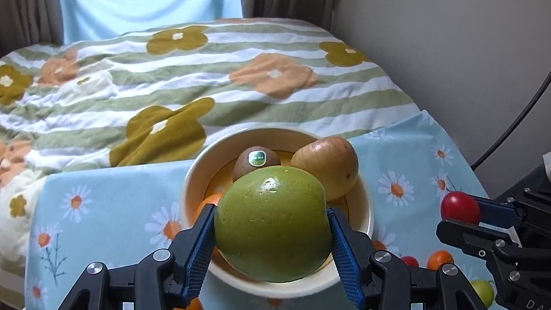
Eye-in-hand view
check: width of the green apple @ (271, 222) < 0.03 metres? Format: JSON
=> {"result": false}
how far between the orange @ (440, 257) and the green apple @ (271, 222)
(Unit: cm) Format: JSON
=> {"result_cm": 24.8}
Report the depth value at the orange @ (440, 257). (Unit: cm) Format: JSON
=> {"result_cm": 20.5}
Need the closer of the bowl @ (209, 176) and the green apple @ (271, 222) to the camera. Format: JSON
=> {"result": "green apple"}
